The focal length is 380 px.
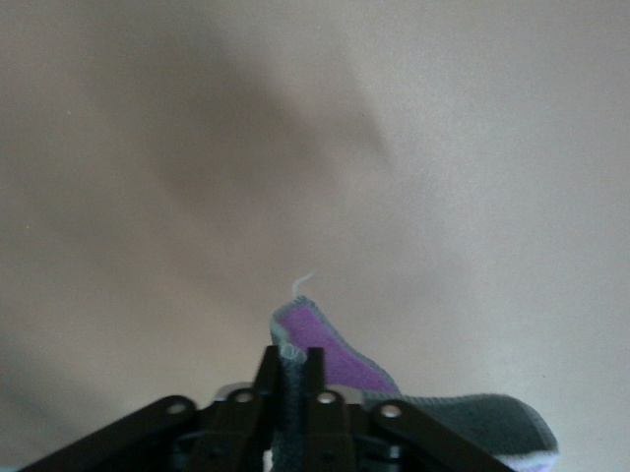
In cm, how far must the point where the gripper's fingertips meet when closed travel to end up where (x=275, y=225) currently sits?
19.7

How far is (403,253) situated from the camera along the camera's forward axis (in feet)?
1.182

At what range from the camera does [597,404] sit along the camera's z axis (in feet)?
1.631

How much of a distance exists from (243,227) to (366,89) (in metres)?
0.158

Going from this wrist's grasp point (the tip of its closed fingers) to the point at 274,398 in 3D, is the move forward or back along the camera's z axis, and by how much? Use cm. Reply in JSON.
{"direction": "back", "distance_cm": 3.4}

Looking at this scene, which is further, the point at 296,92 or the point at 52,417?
the point at 52,417

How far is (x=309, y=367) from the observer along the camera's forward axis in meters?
0.141

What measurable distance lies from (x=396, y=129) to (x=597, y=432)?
0.544 metres

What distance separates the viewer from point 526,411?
0.498 feet

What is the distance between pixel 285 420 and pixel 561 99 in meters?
0.291

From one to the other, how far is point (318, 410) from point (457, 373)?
0.408 meters

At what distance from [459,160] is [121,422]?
0.938 feet

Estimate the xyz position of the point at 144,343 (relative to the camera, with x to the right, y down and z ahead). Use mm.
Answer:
(-202, 120, 440)

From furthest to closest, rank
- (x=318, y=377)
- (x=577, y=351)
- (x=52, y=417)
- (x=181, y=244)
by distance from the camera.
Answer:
(x=52, y=417), (x=577, y=351), (x=181, y=244), (x=318, y=377)

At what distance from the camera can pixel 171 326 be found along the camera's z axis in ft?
1.389

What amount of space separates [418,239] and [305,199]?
0.365 feet

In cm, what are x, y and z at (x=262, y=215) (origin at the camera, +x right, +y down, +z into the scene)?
(-4.9, -2.2, 33.8)

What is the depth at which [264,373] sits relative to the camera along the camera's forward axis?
0.451 feet

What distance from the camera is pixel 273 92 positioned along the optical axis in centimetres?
27.7

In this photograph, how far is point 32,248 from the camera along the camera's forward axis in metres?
0.362

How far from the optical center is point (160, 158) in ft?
1.011

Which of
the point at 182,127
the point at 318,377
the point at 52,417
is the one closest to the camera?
the point at 318,377

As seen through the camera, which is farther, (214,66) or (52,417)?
(52,417)

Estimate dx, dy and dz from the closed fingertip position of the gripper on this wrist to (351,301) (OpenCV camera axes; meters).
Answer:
(0.045, 0.001, 0.233)

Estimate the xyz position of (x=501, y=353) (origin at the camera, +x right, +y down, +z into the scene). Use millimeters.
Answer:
(213, 132, 441)

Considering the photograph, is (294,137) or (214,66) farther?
(294,137)

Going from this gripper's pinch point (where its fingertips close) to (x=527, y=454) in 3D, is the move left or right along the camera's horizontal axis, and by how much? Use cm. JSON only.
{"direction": "right", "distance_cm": 8.1}
